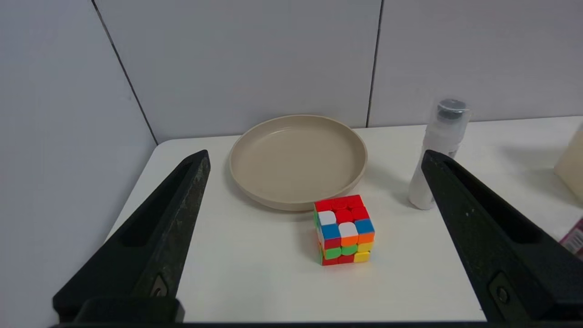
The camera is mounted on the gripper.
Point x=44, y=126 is 6 inches above the table.
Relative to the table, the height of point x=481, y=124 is 0 inches.
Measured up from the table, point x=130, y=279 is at 10 inches.
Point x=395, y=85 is 3 inches above the table.
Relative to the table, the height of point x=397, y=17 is 7 inches.
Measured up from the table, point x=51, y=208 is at 3 inches.
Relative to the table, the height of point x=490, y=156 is 0 inches.
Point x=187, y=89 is 4 inches above the table.
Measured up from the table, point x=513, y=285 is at 10 inches.
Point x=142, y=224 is 10 inches above the table.
